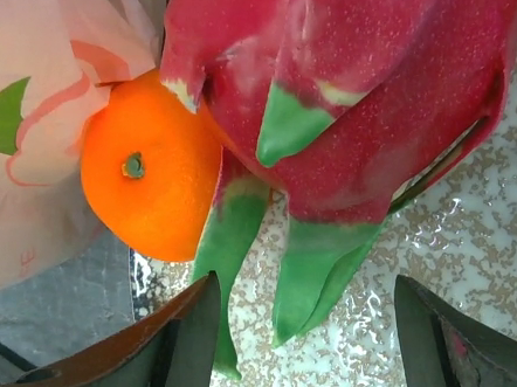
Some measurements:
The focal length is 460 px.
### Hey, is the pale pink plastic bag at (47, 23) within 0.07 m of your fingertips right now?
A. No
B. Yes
A. No

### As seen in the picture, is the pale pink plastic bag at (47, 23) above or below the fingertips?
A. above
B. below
A. above

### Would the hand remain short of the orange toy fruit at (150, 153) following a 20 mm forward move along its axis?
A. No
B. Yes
B. Yes

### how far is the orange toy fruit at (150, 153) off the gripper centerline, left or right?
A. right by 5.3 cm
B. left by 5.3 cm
B. left by 5.3 cm

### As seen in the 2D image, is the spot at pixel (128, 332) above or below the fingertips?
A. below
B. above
A. below

